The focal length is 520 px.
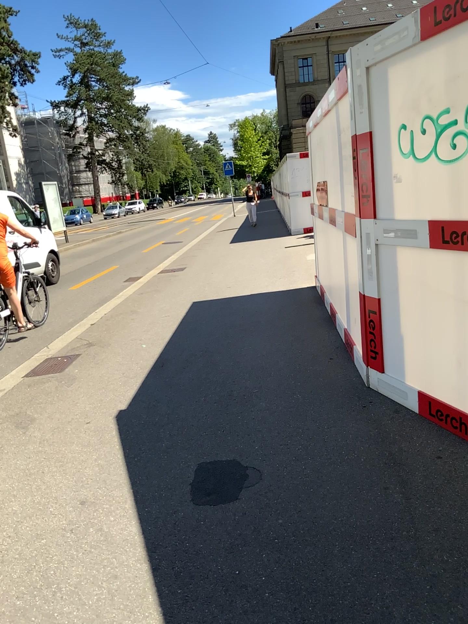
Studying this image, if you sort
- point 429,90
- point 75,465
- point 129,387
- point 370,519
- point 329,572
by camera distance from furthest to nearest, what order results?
point 129,387
point 75,465
point 429,90
point 370,519
point 329,572

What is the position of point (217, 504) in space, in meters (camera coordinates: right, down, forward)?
(-0.08, 0.90, 2.40)

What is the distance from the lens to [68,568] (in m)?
2.10

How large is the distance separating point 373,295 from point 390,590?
1.91m

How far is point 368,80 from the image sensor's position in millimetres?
2965

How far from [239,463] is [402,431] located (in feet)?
3.02

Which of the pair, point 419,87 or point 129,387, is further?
point 129,387

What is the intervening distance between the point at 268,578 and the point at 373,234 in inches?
81.7

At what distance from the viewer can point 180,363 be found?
449cm

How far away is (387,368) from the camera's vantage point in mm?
3314

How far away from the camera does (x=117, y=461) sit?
2949 millimetres

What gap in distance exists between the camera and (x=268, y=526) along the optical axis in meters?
2.21

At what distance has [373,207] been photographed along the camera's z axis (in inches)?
123

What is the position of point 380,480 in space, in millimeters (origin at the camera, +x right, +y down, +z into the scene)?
(682, 798, 2434)

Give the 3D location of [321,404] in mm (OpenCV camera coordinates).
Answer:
(560, 610, 3350)

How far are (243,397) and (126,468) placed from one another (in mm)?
1049

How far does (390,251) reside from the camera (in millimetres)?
3061

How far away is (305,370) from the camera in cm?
399

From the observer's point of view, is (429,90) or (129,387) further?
(129,387)

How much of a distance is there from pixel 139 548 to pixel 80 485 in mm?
703

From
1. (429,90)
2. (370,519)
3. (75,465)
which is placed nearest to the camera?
(370,519)

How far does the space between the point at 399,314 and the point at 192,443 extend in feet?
4.69
